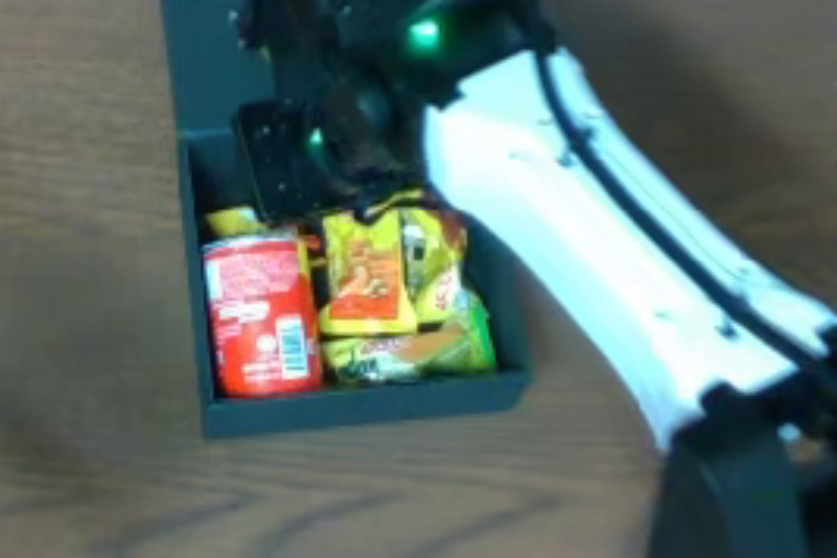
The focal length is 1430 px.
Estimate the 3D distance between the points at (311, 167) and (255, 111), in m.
0.043
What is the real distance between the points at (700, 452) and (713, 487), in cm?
1.2
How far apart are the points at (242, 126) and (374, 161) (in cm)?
8.9
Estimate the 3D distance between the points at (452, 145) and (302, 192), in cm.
19.1
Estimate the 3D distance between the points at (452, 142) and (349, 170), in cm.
15.3
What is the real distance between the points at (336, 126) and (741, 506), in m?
0.312
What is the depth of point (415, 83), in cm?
57.9
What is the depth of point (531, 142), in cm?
55.4
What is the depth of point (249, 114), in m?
0.753
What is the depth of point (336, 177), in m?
0.736
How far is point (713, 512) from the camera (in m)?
0.468
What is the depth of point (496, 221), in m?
0.583
